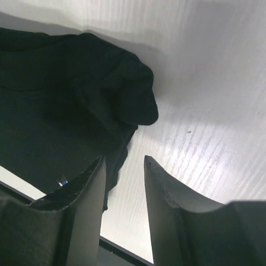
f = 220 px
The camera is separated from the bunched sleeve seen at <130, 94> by 14.0 centimetres.
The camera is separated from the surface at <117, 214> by 28.6 centimetres.
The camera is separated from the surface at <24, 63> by 14.3 centimetres.
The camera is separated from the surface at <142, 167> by 21.0 centimetres.
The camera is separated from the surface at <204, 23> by 12.0 centimetres.
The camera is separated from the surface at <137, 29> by 13.6 centimetres.
